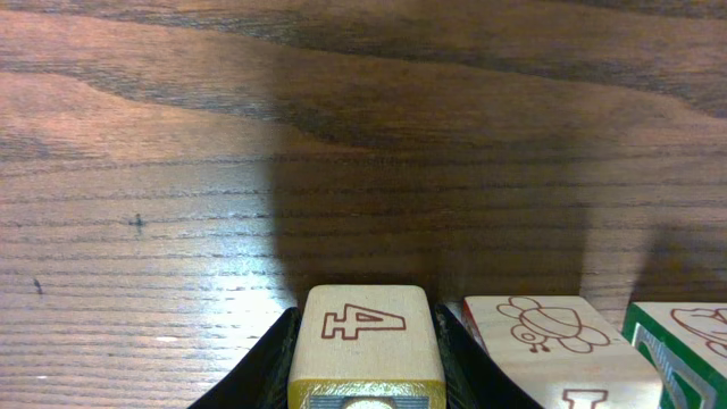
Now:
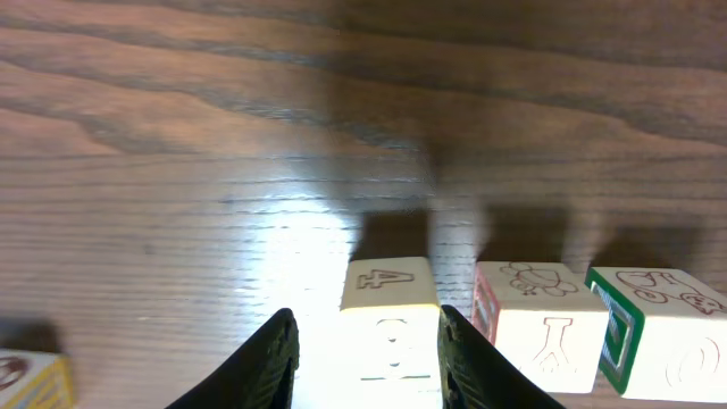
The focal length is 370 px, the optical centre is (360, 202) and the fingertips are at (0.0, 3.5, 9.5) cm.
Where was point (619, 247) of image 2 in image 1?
[669, 272]
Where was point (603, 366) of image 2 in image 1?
out of view
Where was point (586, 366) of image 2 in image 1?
out of view
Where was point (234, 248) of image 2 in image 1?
[152, 284]
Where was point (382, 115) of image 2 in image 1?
[340, 99]
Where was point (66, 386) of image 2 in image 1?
out of view
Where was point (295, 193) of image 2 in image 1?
[228, 210]
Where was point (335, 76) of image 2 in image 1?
[273, 47]
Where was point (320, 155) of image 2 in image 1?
[258, 157]
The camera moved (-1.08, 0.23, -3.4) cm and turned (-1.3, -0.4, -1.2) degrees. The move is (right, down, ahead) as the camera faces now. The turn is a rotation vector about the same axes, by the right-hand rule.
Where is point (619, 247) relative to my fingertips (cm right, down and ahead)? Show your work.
Same point in image 1: (669, 272)
Lens distortion: small
Corrected for the turn = (669, 272) rotated by (1.3, 0.4, 1.2) degrees = (671, 270)
Parallax in x = 671 - 619 = 52 px
Pixels from centre = 671 - 360 = 311 px
Depth = (focal length * move right - pixels from centre * move ahead) / parallax = (370 * (-1.08) - 311 * (-3.4)) / 52 = (-399.6 - (-1057.4)) / 52 = 657.8 / 52 = 12.6 cm
Right of the camera = (x - centre x) * depth / focal length = (619 - 360) * 12.6 / 370 = 8.8 cm
Down from the camera = (y - centre y) * depth / focal length = (247 - 202) * 12.6 / 370 = 1.5 cm
From the fingertips = (right, down, depth) - fingertips = (8.8, 1.5, 12.6) - (0.0, 3.5, 9.5) = (8.8, -2.0, 3.1) cm
Between the fingers? no
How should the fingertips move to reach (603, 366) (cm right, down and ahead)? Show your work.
Same point in image 1: out of view, so can't triangulate
Estimated depth ~ 11.7 cm
Right of the camera = (x - centre x) * depth / focal length = (603 - 360) * 11.7 / 370 = 7.7 cm
Down from the camera = (y - centre y) * depth / focal length = (366 - 202) * 11.7 / 370 = 5.2 cm
From the fingertips = (right, down, depth) - fingertips = (7.7, 5.2, 11.7) - (0.0, 3.5, 9.5) = (7.7, 1.7, 2.2) cm
Between the fingers? no
